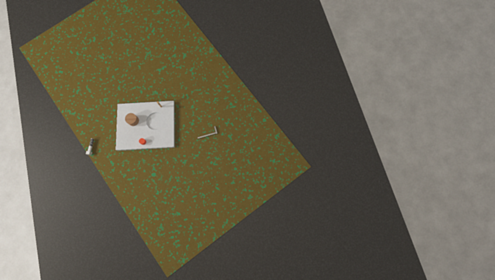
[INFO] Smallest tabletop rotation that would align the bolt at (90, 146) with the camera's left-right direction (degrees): 82
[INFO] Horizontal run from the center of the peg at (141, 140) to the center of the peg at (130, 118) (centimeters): 5.9
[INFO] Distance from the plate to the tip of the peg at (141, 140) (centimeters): 1.2
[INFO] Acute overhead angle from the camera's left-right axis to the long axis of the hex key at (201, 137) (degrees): 16
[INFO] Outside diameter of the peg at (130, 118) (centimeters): 2.7
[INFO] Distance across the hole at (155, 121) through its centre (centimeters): 4.4
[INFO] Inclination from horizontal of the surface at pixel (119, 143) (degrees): 0
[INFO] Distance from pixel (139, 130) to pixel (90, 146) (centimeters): 11.9
